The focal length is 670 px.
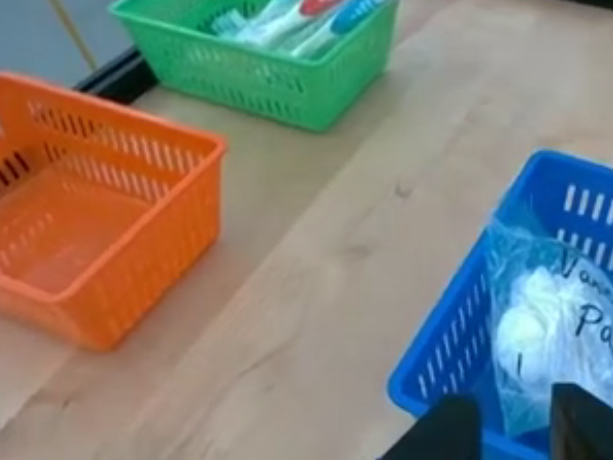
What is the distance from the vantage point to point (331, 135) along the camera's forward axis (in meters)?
0.42

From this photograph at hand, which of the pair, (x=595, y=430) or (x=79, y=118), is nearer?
(x=595, y=430)

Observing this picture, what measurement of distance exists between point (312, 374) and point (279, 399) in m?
0.02

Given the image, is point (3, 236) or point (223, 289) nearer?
point (223, 289)

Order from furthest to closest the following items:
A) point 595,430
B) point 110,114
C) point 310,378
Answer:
point 110,114 → point 310,378 → point 595,430

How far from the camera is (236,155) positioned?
0.42 m

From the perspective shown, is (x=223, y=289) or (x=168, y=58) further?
(x=168, y=58)

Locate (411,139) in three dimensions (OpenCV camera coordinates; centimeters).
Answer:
(6.5, -5.5, 41.0)

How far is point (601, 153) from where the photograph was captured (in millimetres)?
379

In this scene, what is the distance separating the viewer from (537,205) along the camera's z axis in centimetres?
30.8

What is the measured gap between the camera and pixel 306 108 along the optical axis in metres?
0.41

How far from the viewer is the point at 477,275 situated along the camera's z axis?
257mm

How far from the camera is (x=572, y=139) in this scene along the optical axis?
392 millimetres

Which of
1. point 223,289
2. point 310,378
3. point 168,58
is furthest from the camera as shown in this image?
point 168,58

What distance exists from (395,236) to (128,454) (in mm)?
163

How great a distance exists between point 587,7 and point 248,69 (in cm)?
27.9

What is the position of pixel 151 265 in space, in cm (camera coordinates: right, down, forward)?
(-6.7, 1.6, 31.9)

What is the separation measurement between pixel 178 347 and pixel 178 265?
41 millimetres

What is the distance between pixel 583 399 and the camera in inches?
3.58

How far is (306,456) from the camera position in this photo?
0.27m

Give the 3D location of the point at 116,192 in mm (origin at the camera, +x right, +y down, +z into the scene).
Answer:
(-101, -19, 399)

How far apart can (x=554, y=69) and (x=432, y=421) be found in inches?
16.49

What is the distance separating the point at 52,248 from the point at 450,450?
33.5cm
